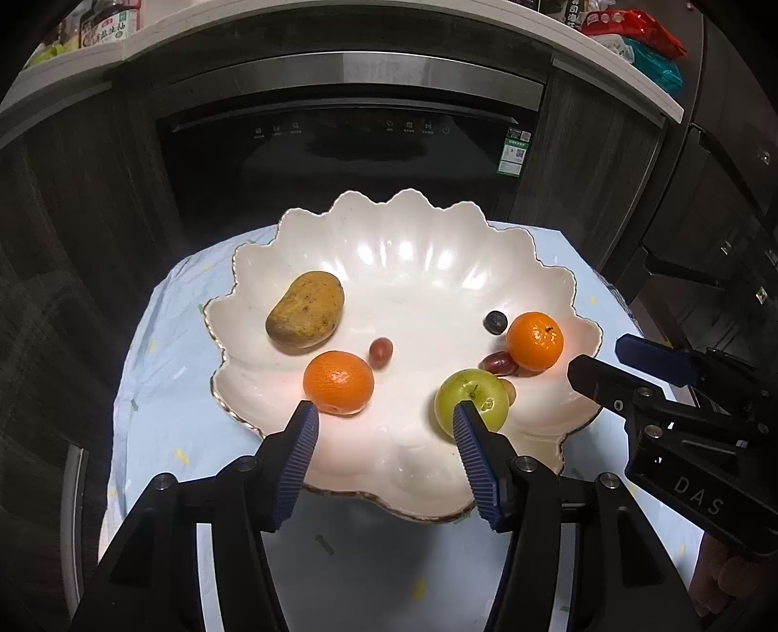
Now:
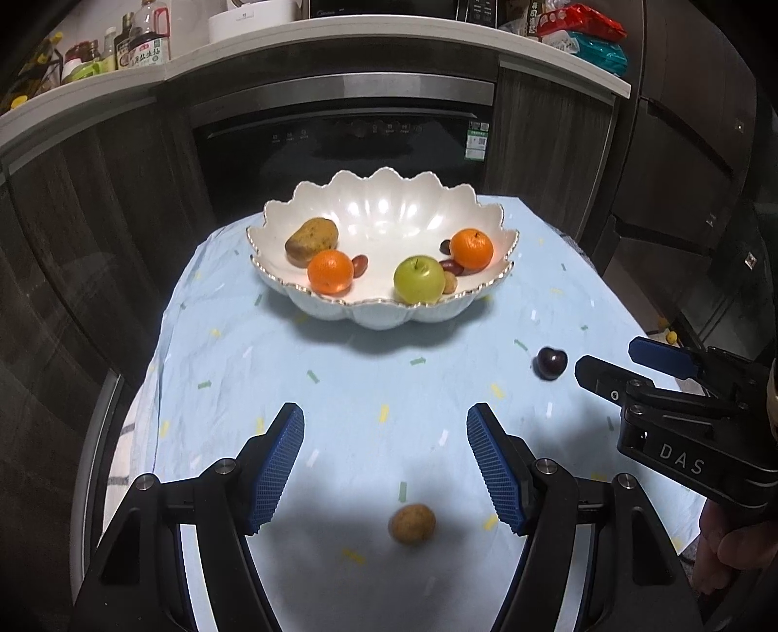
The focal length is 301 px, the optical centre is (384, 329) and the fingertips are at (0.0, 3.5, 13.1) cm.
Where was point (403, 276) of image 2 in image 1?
[452, 407]
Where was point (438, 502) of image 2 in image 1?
out of view
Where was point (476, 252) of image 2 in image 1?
[546, 352]
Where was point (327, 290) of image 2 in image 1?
[335, 414]
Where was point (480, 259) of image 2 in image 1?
[549, 361]
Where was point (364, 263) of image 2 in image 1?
[387, 351]
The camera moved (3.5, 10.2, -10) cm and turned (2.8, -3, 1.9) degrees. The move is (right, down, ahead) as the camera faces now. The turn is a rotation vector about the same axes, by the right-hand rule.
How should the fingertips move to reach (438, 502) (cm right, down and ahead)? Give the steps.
Same point in image 1: out of view, so can't triangulate
Depth by eye ≈ 17.4 cm
Right of the camera ≈ 3.6 cm
Down from the camera ≈ 11.5 cm
From the fingertips = (right, down, depth) - fingertips = (3.6, 11.5, 17.4) - (0.0, 3.5, 13.1) = (3.6, 8.0, 4.3) cm
Between the fingers? no
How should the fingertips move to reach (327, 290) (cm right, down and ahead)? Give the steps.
Same point in image 1: (335, 414)
Lens distortion: small
Corrected for the turn = (335, 414) rotated by (-2.8, 3, -1.9) degrees = (354, 431)
Shift in y = 431 - 290 = 141 px
Pixels from centre = 431 - 329 = 102 px
Depth = (focal length * move down - pixels from centre * move ahead) / shift = (301 * 10.2 - 102 * (-10)) / 141 = (3070.2 - (-1020)) / 141 = 4090.2 / 141 = 29.0 cm
Right of the camera ≈ -5.6 cm
Down from the camera ≈ -3.9 cm
From the fingertips = (right, down, depth) - fingertips = (-5.6, -3.9, 29.0) - (0.0, 3.5, 13.1) = (-5.6, -7.4, 15.9) cm
Between the fingers? no
